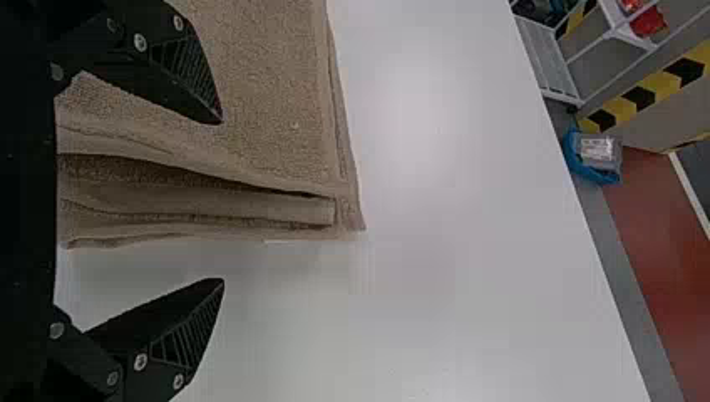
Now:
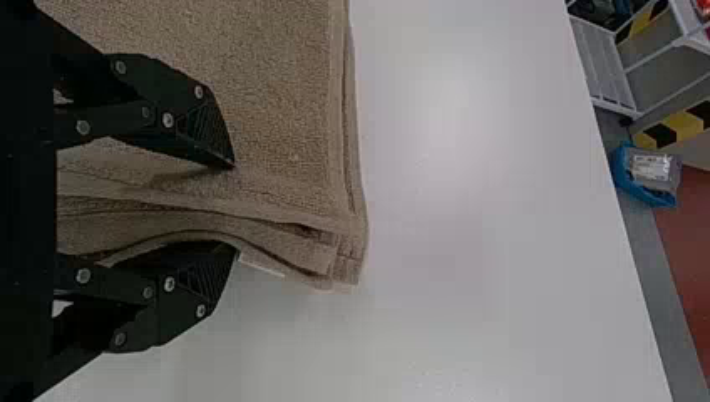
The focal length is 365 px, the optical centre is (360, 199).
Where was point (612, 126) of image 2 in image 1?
[560, 113]
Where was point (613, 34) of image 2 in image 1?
[553, 30]
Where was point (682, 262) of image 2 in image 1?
[630, 233]
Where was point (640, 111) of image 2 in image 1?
[583, 99]
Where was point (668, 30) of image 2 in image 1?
[599, 25]
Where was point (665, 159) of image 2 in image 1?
[608, 141]
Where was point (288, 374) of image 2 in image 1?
[307, 314]
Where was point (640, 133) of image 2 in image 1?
[585, 119]
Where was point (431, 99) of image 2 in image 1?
[401, 85]
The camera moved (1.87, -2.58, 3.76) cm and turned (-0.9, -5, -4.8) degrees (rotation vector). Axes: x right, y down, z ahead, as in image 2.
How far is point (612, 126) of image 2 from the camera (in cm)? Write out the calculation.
In image 1: (560, 113)
Lens distortion: small
With the camera's turn undone = (560, 113) rotated by (0.9, 5, 4.8) degrees = (612, 121)
Shift in y = 121 - 126 = -5 px, too small to triangulate
Depth ≈ 182.7 cm
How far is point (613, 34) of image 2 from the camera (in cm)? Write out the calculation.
In image 1: (553, 30)
Lens distortion: small
With the camera's turn undone = (553, 30) rotated by (0.9, 5, 4.8) degrees = (612, 33)
Shift in x = 612 - 613 = -1 px, too small to triangulate
Depth ≈ 198.3 cm
